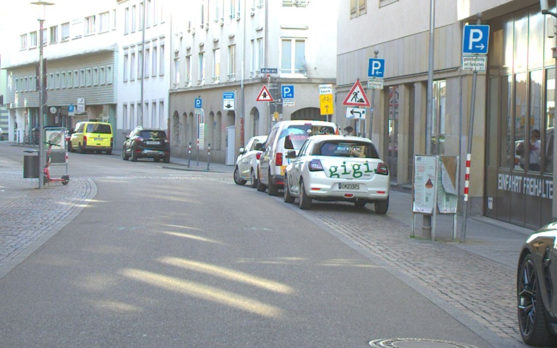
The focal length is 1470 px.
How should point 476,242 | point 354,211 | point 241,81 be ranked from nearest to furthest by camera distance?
point 476,242 → point 354,211 → point 241,81

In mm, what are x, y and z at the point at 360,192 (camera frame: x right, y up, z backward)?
(1594, -354, -28427)

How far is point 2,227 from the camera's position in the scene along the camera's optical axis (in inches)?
855

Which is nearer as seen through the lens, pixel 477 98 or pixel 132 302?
pixel 132 302

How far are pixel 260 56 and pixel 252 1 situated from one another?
3251 millimetres

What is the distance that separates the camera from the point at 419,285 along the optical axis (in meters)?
14.1

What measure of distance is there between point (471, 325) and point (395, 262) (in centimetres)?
521

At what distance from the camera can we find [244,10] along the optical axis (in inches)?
2542

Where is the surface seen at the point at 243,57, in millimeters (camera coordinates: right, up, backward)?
(-1568, 5147, -64925)

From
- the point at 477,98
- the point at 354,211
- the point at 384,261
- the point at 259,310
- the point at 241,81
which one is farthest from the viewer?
the point at 241,81

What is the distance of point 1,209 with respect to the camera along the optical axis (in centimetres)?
2643

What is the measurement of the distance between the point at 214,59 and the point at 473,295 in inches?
2303

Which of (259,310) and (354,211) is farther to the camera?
(354,211)

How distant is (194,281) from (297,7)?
45069mm

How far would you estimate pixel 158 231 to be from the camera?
20.3 meters

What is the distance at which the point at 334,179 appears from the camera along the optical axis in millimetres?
28383

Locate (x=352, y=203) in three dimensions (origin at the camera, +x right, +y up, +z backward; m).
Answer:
(1.50, -0.58, -29.69)

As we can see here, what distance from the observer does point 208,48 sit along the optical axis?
237ft

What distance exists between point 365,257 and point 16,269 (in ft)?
13.6

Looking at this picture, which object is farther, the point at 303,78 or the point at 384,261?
the point at 303,78

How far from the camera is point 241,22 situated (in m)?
64.7

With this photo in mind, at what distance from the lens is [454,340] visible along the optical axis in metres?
10.6

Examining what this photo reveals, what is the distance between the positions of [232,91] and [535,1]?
131 ft
